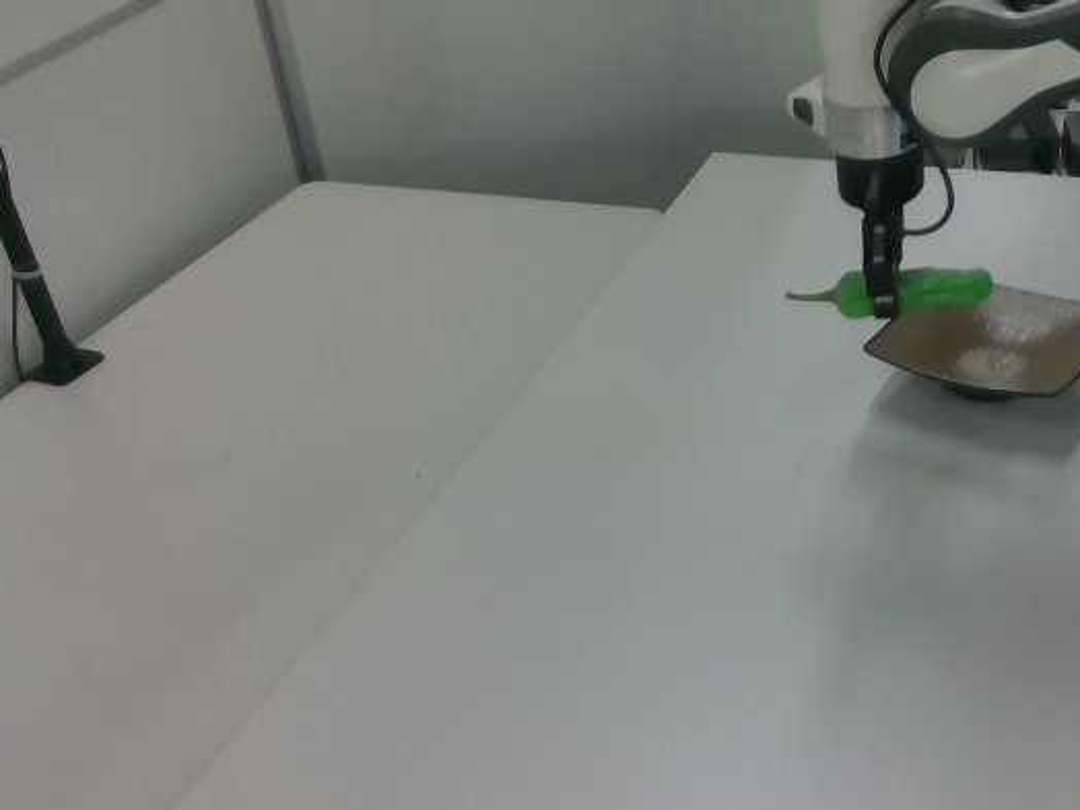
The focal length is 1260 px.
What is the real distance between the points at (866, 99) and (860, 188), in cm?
8.8
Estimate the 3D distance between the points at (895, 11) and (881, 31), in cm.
1.8
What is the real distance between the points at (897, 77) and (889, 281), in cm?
23.5
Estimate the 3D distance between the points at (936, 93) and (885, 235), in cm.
22.2
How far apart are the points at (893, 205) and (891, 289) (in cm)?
8.0
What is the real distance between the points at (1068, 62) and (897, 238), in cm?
27.8
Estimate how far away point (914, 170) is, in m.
1.074
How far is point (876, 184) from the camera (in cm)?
107.2
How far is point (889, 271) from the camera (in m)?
1.103
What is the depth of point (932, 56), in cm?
88.5
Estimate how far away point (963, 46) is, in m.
0.876
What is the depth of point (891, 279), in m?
1.115
